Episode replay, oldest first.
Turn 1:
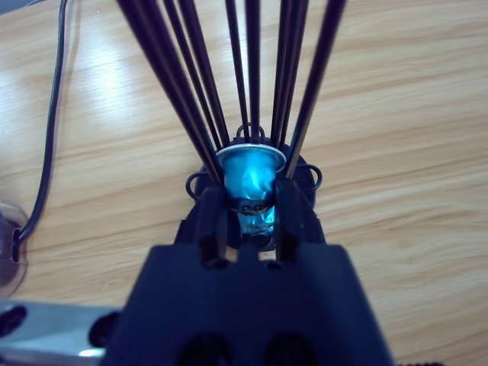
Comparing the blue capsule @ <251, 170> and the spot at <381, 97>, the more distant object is the spot at <381, 97>.
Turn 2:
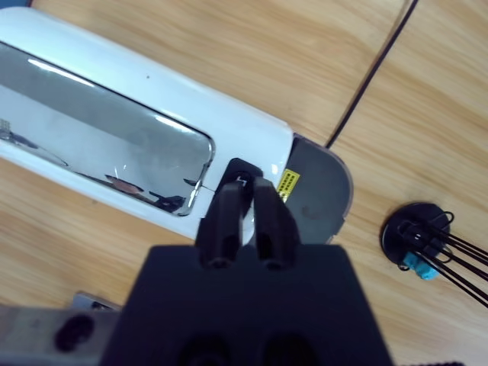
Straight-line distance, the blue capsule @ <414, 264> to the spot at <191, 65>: 0.42 metres.
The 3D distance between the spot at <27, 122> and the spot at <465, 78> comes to 0.48 metres.
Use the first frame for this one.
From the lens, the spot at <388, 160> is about 0.22 metres away.
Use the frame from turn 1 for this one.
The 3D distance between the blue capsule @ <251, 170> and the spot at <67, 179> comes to 0.22 metres.
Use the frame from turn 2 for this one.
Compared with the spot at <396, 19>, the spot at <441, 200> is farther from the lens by 0.06 metres.
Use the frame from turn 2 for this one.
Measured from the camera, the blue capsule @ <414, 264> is 0.32 metres away.
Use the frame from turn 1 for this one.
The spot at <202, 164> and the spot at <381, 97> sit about 0.20 metres from each other.
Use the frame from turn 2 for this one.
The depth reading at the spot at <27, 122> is 0.12 metres.
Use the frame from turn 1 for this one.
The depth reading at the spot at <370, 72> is 0.25 metres.
